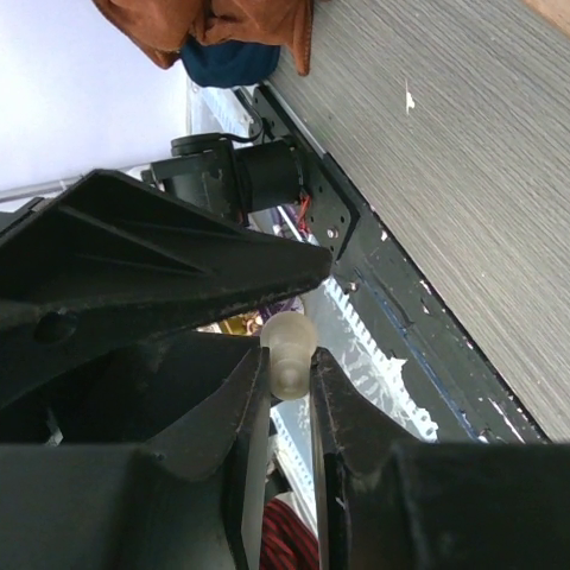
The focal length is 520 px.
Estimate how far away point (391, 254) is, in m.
0.424
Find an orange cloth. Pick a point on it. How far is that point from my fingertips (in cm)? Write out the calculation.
Where the fingertips would meet: at (288, 353), depth ~ 14.9 cm
Orange cloth: at (272, 23), depth ~ 40.3 cm
Forward = object depth - fingertip depth = 40.3 - 14.9 = 25.4 cm
Right of the fingertips ~ -1.8 cm
Down from the fingertips ~ -23.0 cm
Straight-line distance = sqrt(forward**2 + right**2 + down**2) = sqrt(25.4**2 + (-1.8)**2 + (-23.0)**2) = 34.3 cm
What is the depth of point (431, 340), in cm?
40.9
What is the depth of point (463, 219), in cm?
34.3
